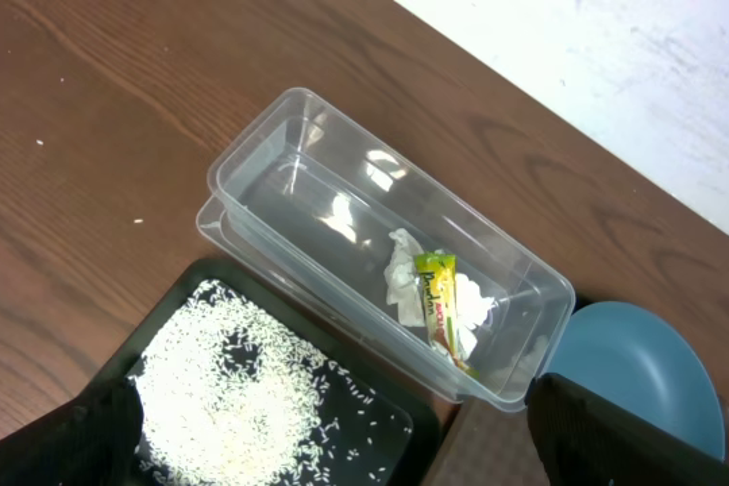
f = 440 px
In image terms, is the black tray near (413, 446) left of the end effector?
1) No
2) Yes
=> 1) No
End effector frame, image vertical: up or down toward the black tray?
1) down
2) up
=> 1) down
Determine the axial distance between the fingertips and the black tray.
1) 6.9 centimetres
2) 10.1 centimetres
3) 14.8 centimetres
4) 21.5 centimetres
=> 4) 21.5 centimetres
